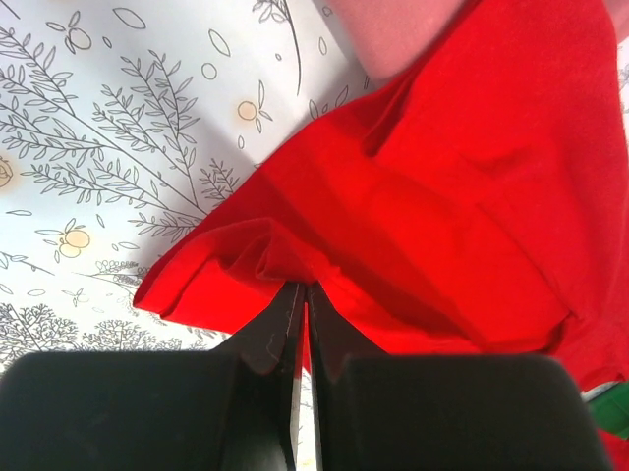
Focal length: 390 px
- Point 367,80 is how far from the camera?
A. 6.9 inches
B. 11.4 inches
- A. 6.9 inches
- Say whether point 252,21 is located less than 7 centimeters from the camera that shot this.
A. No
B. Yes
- A. No
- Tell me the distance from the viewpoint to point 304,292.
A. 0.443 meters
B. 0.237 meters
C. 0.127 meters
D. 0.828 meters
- C. 0.127 meters
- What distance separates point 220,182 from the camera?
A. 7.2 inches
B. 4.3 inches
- A. 7.2 inches
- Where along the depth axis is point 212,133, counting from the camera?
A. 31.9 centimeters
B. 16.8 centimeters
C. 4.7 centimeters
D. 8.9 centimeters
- B. 16.8 centimeters
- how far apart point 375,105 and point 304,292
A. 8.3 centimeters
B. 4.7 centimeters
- A. 8.3 centimeters
